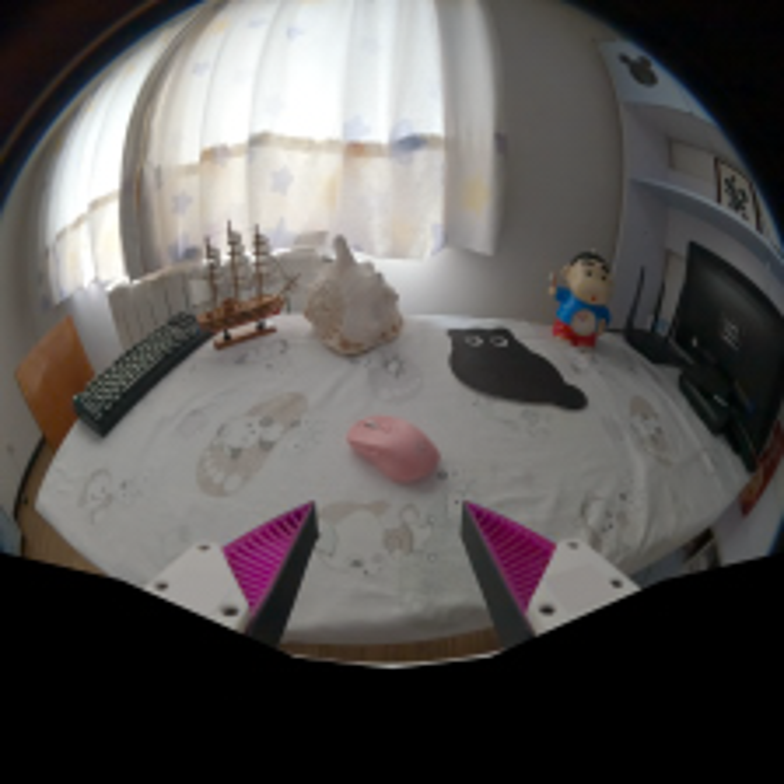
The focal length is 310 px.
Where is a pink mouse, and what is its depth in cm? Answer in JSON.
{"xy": [397, 449], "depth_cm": 31.9}
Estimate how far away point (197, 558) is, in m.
0.081
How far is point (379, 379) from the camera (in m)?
0.472
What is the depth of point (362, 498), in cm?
30.2
